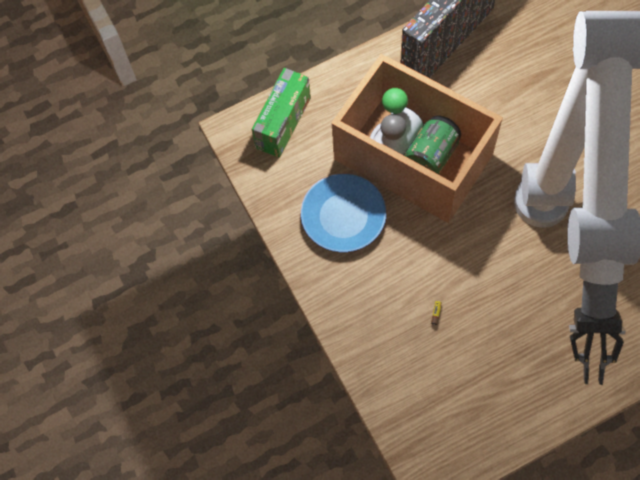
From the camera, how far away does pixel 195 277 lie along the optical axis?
3.141 meters

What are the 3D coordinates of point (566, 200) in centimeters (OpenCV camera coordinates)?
(51.4, -8.2, 207.2)

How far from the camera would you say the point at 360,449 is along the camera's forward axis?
2915 mm

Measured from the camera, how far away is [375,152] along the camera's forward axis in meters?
2.092

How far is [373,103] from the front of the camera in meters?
2.256

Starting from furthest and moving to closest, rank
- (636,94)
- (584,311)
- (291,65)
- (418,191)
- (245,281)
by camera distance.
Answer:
(291,65), (245,281), (636,94), (418,191), (584,311)

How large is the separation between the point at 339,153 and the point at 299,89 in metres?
0.169

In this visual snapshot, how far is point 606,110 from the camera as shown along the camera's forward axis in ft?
5.084

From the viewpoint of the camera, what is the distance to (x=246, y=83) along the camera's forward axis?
11.160 ft

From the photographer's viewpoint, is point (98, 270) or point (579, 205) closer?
point (579, 205)

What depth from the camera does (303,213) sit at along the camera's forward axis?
2.180 metres

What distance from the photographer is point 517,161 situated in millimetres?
2231

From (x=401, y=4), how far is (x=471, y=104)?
150.1 centimetres

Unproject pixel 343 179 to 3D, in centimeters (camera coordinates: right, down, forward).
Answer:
(5.2, -13.5, 221.1)

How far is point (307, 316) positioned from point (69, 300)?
1270 mm

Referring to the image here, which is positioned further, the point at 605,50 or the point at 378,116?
the point at 378,116

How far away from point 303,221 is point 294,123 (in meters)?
0.244
